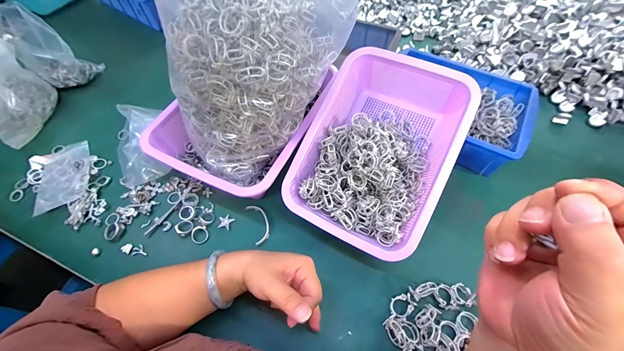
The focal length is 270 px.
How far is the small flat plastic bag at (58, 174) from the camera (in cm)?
45.1
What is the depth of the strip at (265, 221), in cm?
41.6
